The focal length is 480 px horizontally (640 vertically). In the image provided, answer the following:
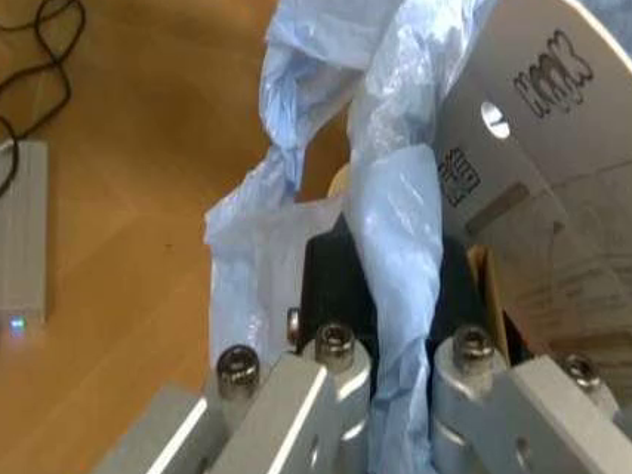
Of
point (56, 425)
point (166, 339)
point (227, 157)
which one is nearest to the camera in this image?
point (56, 425)

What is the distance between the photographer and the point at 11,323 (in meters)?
0.755

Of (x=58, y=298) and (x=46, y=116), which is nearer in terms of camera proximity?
(x=58, y=298)

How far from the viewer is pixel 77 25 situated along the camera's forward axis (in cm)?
106.0

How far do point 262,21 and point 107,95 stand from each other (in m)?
0.464

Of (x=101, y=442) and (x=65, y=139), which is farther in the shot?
(x=65, y=139)

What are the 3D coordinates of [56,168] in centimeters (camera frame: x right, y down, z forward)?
(-47.7, -9.5, 90.2)

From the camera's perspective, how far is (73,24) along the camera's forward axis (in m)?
1.057

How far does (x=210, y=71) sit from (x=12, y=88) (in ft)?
1.318

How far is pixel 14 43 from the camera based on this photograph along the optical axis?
981mm

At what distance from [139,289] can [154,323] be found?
0.056 metres

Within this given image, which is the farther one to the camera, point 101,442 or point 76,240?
point 76,240

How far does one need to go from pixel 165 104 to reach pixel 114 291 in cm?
35.6

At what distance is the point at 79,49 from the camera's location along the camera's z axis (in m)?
1.035

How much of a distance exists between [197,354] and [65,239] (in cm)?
27.5

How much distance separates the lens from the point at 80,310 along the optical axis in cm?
81.0

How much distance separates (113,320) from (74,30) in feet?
1.735

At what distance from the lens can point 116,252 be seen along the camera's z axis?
0.875 m

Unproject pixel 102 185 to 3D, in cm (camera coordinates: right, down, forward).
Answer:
(-40.1, -7.2, 92.0)

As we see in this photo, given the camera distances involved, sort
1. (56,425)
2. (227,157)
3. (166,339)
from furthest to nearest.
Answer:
(227,157), (166,339), (56,425)

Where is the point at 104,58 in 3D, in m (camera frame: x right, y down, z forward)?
(-0.457, -0.289, 1.050)

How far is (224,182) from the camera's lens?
3.351ft

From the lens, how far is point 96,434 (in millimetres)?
742
